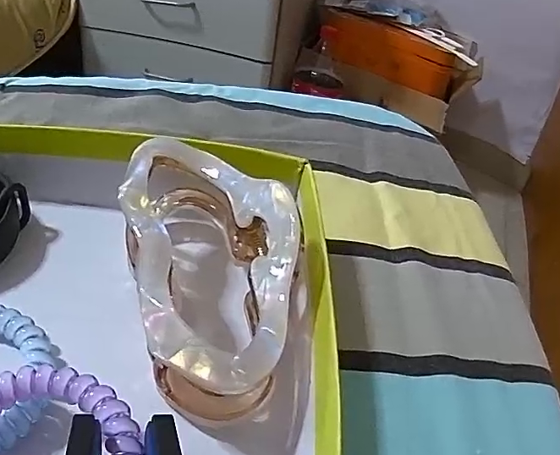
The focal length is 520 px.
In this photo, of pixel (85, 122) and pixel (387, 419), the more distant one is pixel (85, 122).
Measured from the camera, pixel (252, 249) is 15.5 cm away.
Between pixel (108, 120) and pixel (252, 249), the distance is 13.1 cm.
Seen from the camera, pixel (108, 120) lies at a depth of 24.5 cm.
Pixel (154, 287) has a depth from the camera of 12.7 cm.
